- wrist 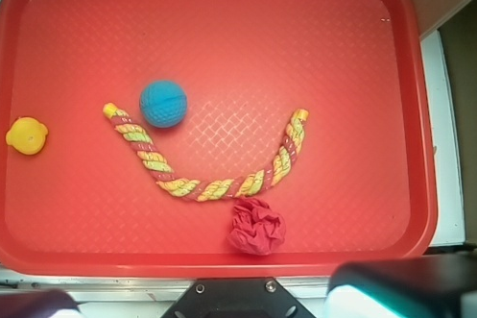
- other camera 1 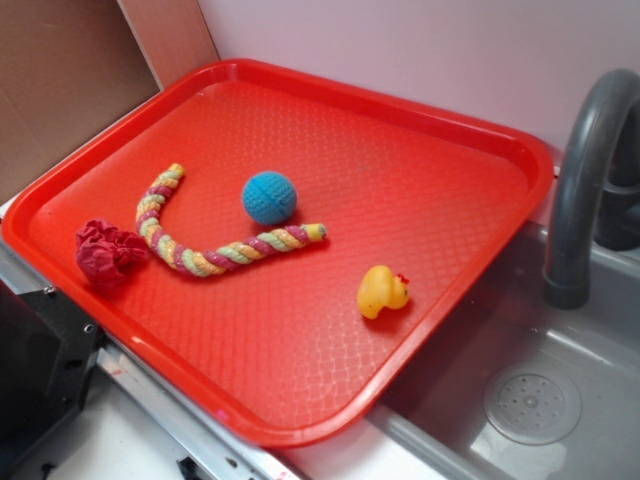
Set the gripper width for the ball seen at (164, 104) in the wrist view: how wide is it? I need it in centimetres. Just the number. 3.8
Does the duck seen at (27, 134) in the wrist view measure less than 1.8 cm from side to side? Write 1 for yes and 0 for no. 0
